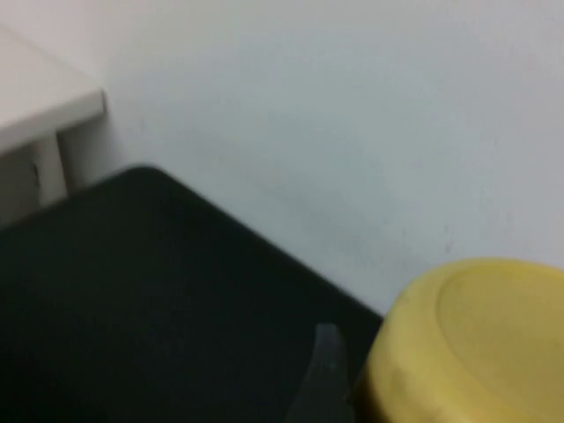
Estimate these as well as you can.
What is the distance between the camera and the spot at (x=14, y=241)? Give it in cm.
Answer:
50.3cm
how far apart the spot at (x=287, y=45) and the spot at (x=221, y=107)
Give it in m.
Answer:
0.104m
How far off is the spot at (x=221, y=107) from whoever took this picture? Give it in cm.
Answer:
46.9cm
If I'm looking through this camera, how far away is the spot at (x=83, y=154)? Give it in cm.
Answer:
68.4cm
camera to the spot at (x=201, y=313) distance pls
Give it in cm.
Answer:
47.4cm
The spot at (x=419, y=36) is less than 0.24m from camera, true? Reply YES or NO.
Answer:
NO
